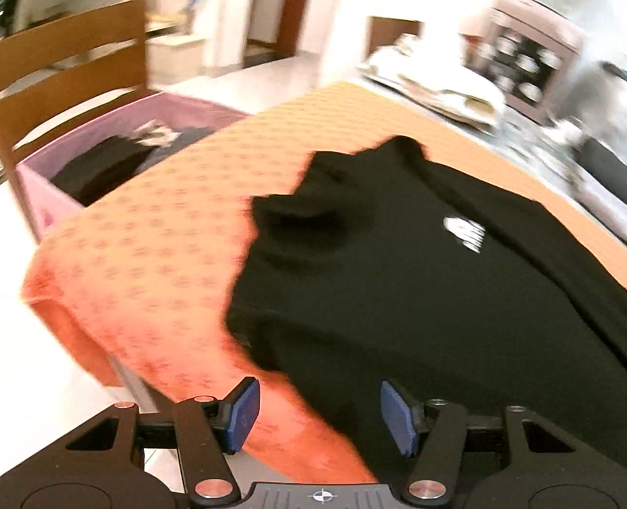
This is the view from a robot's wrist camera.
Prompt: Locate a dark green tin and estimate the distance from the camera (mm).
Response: Dark green tin not visible.

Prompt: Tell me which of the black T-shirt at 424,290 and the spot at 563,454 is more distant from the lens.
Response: The black T-shirt at 424,290.

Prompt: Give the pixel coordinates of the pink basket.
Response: 44,188

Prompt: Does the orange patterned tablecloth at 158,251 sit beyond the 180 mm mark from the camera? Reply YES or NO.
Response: YES.

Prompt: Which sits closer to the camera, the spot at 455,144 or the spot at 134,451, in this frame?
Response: The spot at 134,451.

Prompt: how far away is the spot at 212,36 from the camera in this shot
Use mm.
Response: 2514 mm.

